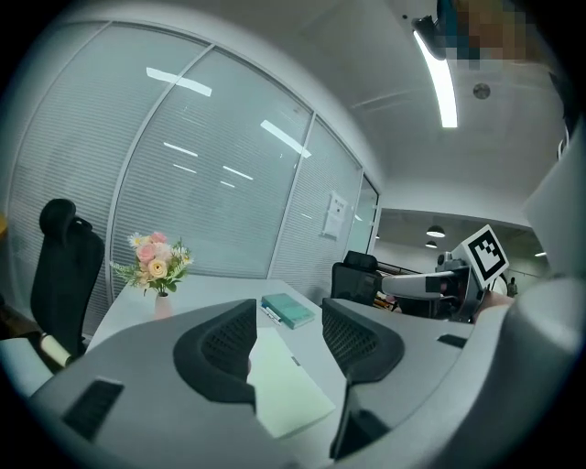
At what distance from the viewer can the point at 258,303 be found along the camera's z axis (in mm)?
703

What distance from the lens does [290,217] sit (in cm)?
120.4

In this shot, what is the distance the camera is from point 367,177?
2081 mm

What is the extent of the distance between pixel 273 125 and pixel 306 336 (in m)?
1.42

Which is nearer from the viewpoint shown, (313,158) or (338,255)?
(313,158)

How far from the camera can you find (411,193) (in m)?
2.25

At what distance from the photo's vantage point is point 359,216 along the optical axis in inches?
83.58

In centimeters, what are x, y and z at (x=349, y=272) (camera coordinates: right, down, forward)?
(58.5, 40.6, 136.2)

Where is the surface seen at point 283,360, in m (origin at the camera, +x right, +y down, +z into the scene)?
(-0.028, 0.374, 0.325)

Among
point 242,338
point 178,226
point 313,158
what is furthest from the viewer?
point 313,158

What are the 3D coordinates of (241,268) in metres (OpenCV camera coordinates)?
(-0.389, 0.265, 0.991)

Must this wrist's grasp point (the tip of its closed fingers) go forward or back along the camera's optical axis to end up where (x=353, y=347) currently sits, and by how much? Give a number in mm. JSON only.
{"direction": "back", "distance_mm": 41}

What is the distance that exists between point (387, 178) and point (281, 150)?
2780 millimetres

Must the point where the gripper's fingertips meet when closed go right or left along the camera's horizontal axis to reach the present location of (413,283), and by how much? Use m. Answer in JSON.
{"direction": "right", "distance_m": 0.129}

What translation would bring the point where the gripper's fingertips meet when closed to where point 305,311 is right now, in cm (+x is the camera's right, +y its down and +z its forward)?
(5.7, 36.2, 56.9)

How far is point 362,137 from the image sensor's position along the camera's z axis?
184.7 cm

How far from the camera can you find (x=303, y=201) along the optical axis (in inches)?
49.98

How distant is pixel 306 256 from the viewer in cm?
140.8

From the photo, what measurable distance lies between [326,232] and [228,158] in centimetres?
119.8

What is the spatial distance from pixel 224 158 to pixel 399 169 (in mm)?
3407

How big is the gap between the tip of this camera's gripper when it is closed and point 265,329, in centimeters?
45.8

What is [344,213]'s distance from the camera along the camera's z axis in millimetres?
1741

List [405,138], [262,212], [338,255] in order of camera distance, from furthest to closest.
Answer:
[405,138] > [338,255] > [262,212]

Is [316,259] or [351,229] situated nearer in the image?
[316,259]

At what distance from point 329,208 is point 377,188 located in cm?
160.9

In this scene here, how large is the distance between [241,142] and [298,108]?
74.6 centimetres

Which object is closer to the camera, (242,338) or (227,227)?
(242,338)
